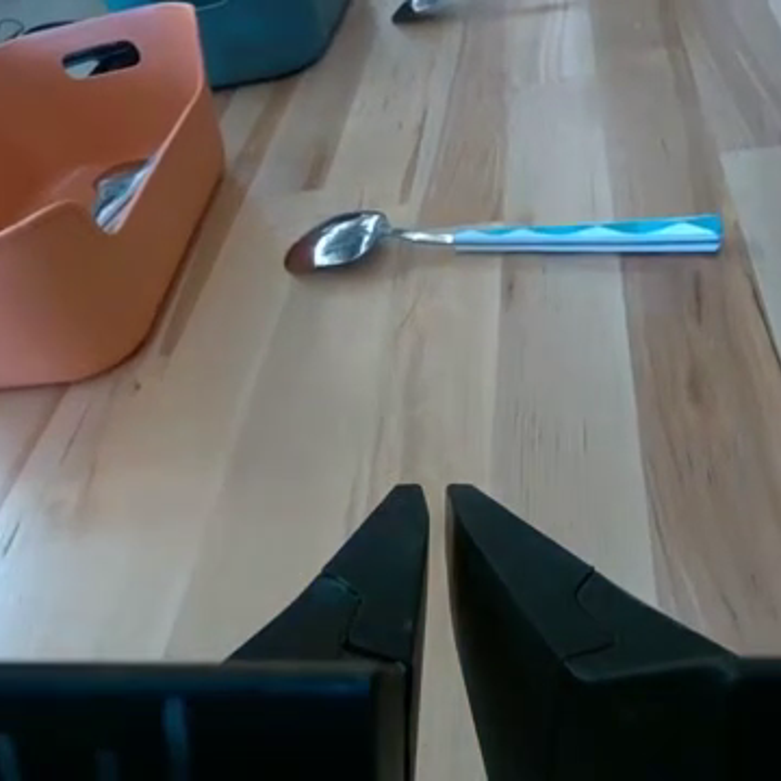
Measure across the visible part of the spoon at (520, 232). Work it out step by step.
True size ≈ 17.6 cm
Endpoints: (292, 243), (721, 223)
Size in the image = √((721 − 292)² + (243 − 223)²) = 429 px
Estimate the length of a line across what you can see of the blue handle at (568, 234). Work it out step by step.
True size ≈ 10.0 cm
Endpoints: (454, 234), (721, 234)
Size in the image = 721 − 454 = 267 px
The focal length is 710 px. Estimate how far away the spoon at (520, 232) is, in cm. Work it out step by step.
Distance = focal length × true size ÷ size in the image = 710 × 17.6 ÷ 429 = 29.1 cm
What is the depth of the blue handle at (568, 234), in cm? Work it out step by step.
Distance = focal length × true size ÷ size in the image = 710 × 10.0 ÷ 267 = 26.6 cm
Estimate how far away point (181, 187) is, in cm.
32.5
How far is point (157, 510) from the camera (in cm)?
23.7
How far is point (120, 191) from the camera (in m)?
0.370
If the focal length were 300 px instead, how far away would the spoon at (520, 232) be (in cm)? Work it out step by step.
Distance = focal length × true size ÷ size in the image = 300 × 17.6 ÷ 429 = 12.3 cm
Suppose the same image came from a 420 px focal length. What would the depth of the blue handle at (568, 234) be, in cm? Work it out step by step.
Distance = focal length × true size ÷ size in the image = 420 × 10.0 ÷ 267 = 15.7 cm
